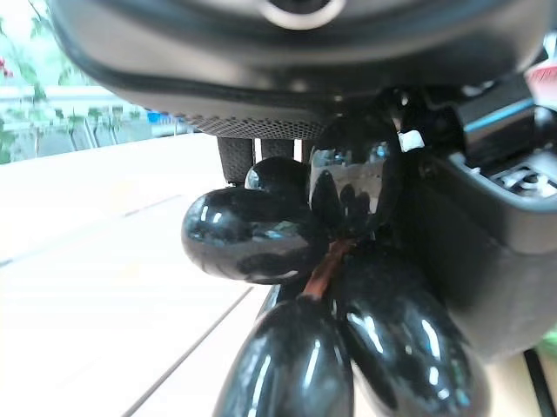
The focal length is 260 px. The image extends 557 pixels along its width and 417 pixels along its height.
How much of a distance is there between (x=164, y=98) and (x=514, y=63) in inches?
2.80

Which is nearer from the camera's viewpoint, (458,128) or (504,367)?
(458,128)

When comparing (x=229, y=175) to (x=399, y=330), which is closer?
(x=399, y=330)

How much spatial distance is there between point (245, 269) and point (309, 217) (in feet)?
0.065

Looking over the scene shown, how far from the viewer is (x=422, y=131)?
0.222 ft

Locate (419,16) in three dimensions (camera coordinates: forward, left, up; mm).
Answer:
(42, -20, 32)

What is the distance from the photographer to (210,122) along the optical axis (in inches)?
2.79

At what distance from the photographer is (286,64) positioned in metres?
0.049

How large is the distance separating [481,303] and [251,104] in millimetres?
73

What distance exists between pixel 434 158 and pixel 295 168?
44 mm

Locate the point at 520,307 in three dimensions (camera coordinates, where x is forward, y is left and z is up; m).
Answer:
(0.063, -0.054, -0.022)

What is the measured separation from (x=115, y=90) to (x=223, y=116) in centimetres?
2.3

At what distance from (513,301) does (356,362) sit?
40 mm

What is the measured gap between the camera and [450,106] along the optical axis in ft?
0.198

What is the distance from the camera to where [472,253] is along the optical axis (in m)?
0.061

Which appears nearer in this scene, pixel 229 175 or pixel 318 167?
pixel 318 167

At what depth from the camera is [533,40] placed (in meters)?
0.046

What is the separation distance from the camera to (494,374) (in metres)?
0.138

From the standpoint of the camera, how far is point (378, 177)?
0.205 feet

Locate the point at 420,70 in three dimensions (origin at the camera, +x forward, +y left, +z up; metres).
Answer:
(0.051, -0.025, 0.028)

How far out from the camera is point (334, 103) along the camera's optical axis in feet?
0.199
